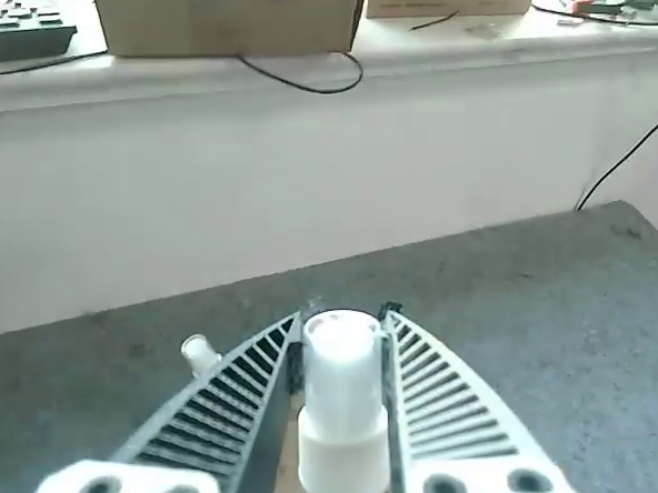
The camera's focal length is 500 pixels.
Prompt: Tell me the distance from the camera to the spot at pixel (x=231, y=69). Report lengths in inches. Reply in plain English.
Response: Looks like 15.8 in.

Prompt: Please report the distance between the lens and the spot at pixel (x=645, y=81). Report lengths in inches. Reply in plain English.
Response: The camera is 24.6 in from the spot at pixel (x=645, y=81).

Prompt: How much depth separates the spot at pixel (x=259, y=68) from the spot at pixel (x=471, y=249) in inches? Reply in plain English.
Response: Approximately 10.4 in.

Prompt: Please report the distance between the lens and the spot at pixel (x=113, y=325). Report lengths in inches. Reply in plain English.
Response: It's 20.6 in away.

Prompt: Please tell me the depth of the spot at pixel (x=261, y=388) as seen from the camera. Report lengths in inches. Reply in plain English.
Response: Maybe 4.2 in.

